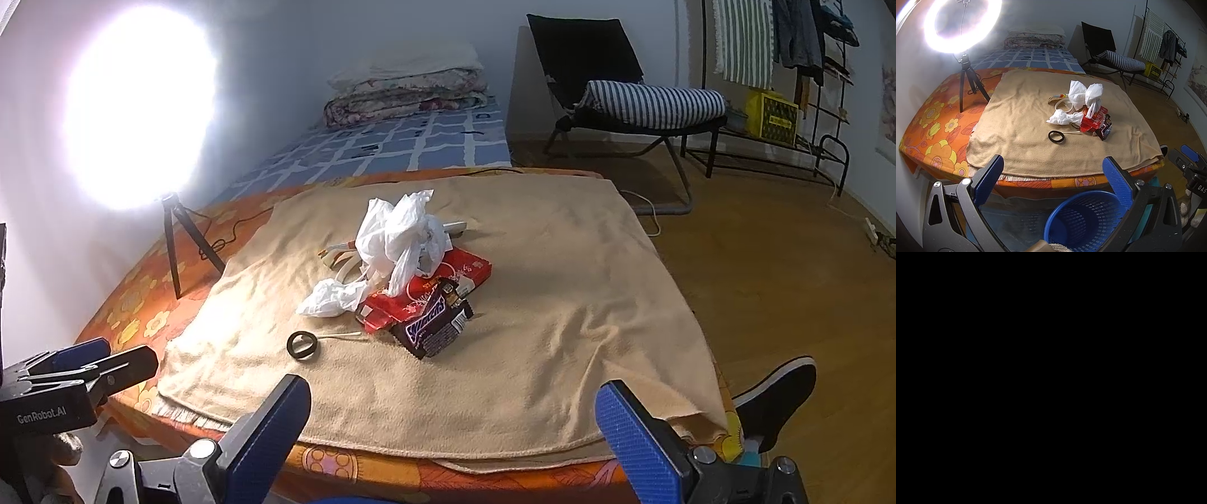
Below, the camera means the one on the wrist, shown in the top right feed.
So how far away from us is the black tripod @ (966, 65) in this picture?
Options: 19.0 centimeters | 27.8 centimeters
27.8 centimeters
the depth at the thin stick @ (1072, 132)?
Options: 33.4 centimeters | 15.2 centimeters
33.4 centimeters
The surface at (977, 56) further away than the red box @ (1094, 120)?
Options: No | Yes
Yes
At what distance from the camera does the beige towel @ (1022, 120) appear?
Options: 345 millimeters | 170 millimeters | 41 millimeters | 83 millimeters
345 millimeters
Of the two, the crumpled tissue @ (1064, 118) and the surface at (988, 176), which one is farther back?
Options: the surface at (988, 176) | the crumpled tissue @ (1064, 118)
the crumpled tissue @ (1064, 118)
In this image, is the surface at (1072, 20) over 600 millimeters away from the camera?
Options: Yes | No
Yes
